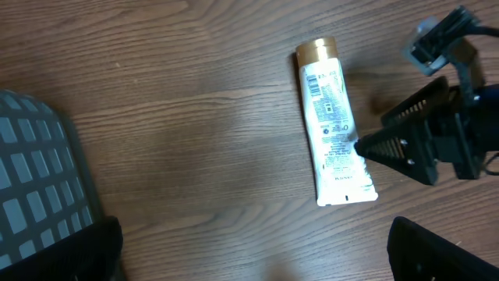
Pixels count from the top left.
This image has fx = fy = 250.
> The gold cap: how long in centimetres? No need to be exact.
5
